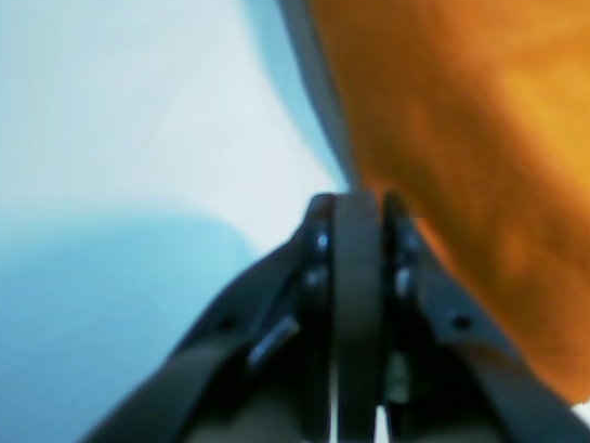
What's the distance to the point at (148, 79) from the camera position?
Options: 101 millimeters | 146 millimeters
146 millimeters
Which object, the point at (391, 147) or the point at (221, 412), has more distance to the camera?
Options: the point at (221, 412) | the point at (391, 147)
the point at (391, 147)
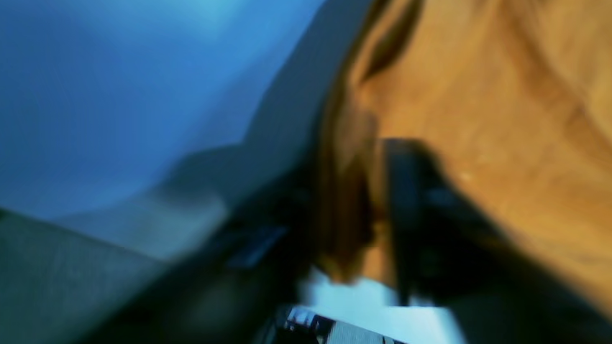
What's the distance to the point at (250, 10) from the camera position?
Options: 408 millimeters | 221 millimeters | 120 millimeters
120 millimeters
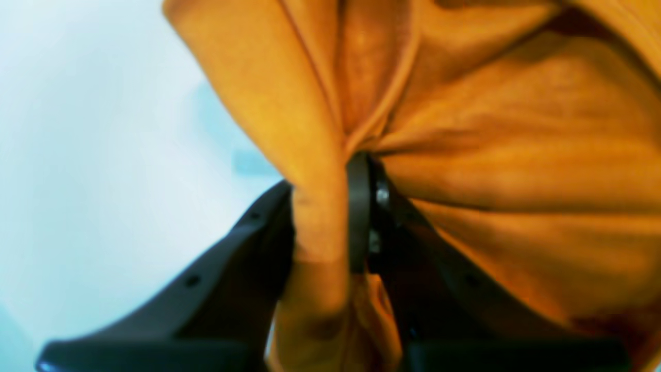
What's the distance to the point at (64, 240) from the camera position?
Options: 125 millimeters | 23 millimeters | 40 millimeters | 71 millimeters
125 millimeters
